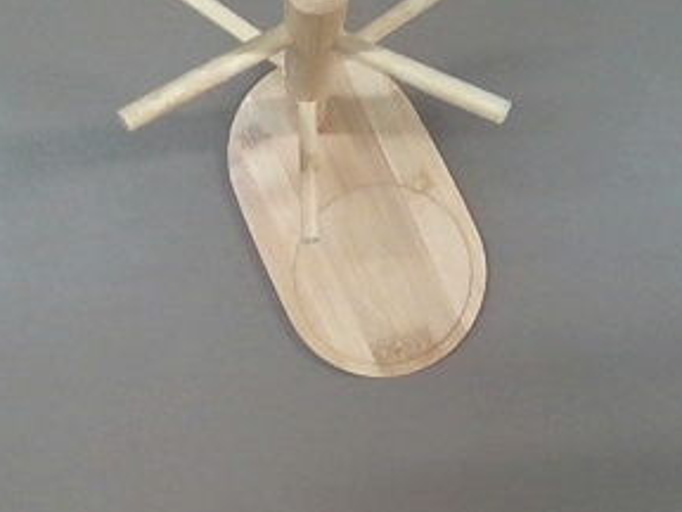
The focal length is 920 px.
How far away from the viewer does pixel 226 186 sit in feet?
2.05

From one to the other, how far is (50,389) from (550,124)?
1.254 feet

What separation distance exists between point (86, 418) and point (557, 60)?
15.67 inches

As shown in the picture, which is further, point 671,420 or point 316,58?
point 671,420

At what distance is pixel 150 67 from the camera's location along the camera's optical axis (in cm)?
62.2

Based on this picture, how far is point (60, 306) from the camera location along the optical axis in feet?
2.02

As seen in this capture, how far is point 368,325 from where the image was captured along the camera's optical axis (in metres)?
0.62

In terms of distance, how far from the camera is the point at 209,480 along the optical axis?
2.032 feet

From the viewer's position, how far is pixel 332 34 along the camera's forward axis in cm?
37.0

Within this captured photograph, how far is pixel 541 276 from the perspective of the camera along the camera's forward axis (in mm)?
636

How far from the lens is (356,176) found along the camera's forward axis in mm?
619

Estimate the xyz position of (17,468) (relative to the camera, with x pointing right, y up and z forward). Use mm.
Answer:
(-223, -146, 611)

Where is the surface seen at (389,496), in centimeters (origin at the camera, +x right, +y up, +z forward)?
(3.4, -16.8, 62.7)

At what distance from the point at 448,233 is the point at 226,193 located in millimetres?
151

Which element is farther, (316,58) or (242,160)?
(242,160)

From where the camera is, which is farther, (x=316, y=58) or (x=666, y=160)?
(x=666, y=160)

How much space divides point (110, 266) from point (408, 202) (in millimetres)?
204

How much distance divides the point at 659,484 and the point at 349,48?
409 mm

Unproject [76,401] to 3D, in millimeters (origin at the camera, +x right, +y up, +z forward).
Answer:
(-181, -100, 614)

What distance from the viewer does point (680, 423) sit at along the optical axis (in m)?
0.64

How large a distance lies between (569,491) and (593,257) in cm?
16.4
